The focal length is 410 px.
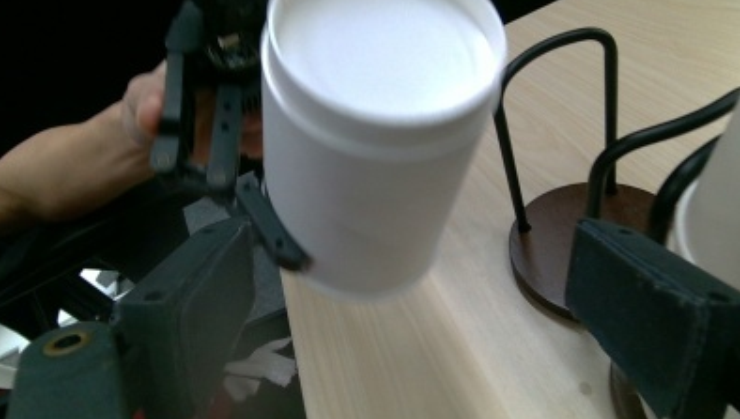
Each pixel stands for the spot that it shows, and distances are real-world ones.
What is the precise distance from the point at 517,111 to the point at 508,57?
0.111m

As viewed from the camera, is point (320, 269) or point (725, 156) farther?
point (320, 269)

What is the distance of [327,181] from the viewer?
11.5 centimetres

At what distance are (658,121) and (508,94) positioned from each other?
13.4 cm

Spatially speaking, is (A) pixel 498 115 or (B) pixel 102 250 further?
(B) pixel 102 250

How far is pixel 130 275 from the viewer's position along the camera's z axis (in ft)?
1.458

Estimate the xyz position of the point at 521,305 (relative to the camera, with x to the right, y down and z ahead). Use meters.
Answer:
(0.094, 0.059, 0.251)

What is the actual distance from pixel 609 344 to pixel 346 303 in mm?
226

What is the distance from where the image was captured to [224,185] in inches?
6.11

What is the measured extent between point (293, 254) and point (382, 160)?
6.1 centimetres

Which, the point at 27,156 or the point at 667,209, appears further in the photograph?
the point at 27,156

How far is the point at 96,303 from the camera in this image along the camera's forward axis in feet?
4.763

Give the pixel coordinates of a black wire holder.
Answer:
(575, 164)

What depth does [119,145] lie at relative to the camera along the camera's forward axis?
1.050 ft

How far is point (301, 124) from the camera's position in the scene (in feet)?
0.347

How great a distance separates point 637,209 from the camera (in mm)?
257

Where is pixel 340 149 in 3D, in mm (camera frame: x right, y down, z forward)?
(-7, -15, 105)

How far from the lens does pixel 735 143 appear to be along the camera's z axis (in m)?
0.098
